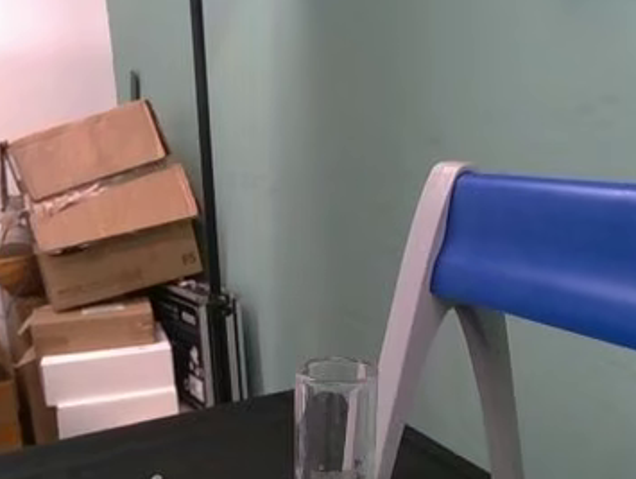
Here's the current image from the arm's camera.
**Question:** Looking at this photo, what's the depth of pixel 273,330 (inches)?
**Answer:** 64.2 inches

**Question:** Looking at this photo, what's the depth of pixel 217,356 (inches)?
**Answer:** 54.2 inches

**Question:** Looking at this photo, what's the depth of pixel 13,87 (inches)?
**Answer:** 95.8 inches

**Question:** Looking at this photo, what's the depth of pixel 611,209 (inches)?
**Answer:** 12.3 inches

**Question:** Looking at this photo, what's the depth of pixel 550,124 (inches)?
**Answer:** 33.7 inches

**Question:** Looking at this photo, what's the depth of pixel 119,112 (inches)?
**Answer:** 69.4 inches

